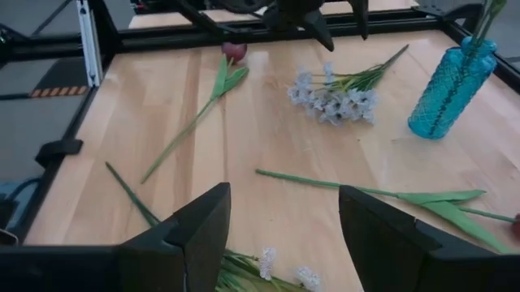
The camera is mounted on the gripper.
Query: After giving the photo a quarter turn to the right, is the gripper above or below the broad green leaf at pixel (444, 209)?
a) above
b) below
Result: a
Query: To extend this photo's scene beyond the gripper, continuing away from the broad green leaf, should I add canvas on the left or right edge?
a) right
b) left
Result: b
Query: To push the blue vase aside, should the gripper travel along the right or left part of the frame?
a) right
b) left
Result: a
